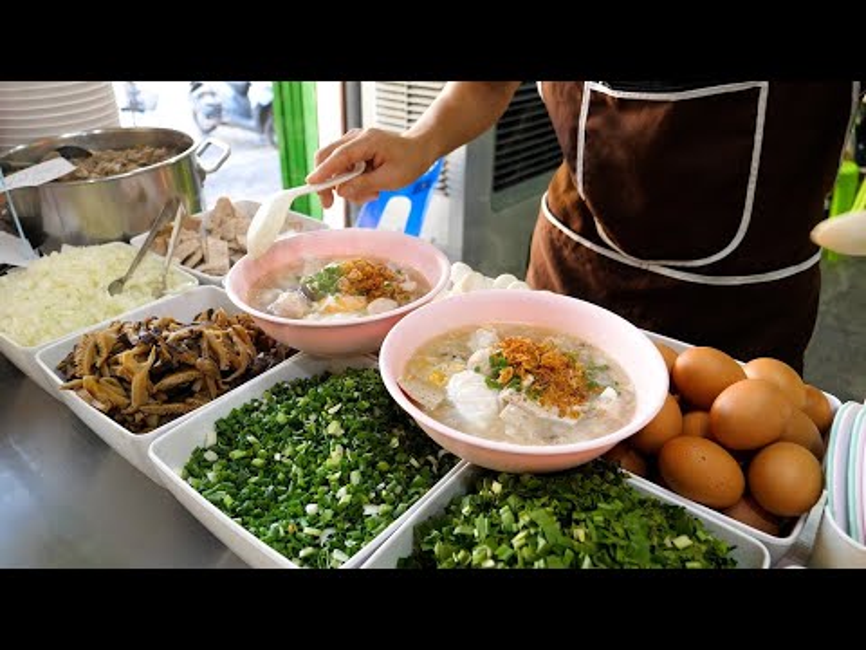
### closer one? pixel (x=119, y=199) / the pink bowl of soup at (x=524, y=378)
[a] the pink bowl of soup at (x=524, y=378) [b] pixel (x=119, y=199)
a

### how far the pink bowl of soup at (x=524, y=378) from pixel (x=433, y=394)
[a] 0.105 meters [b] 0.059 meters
b

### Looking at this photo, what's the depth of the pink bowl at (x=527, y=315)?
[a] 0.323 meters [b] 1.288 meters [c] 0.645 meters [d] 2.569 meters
c

